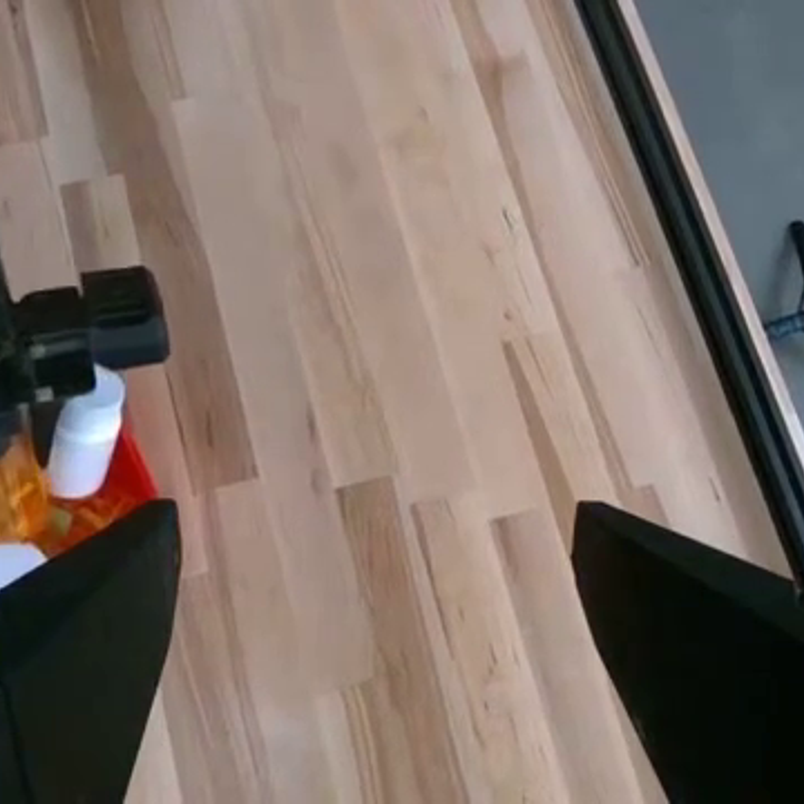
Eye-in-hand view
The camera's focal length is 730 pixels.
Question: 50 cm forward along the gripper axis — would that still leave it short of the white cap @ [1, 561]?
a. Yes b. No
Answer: b.

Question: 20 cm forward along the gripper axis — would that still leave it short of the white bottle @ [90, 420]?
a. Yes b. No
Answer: a.

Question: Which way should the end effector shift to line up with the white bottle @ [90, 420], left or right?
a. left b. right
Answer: a.

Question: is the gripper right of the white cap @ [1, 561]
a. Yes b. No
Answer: a.

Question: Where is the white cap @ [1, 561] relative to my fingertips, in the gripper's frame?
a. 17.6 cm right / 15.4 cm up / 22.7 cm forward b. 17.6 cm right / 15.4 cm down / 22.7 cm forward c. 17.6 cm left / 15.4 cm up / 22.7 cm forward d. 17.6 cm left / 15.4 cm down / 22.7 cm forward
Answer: d.

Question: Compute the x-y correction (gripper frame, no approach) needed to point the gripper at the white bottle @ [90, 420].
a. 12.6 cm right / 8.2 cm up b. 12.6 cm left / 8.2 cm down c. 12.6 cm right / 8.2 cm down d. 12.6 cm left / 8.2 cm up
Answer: b.

